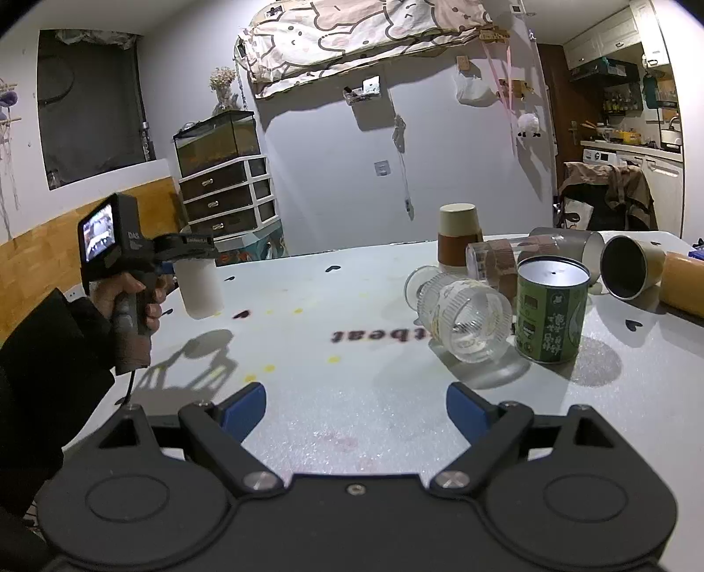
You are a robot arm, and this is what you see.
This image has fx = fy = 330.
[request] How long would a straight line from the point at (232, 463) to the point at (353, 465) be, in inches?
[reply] Straight line: 7.2 in.
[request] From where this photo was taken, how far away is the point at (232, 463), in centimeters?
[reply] It's roughly 6.0 cm from the lens.
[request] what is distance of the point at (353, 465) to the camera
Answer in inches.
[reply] Maybe 8.7 in.
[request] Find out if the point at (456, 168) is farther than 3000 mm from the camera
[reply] Nope.
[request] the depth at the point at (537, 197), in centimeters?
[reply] Around 105.4 cm.
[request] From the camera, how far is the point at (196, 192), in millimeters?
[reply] Its depth is about 1111 mm.
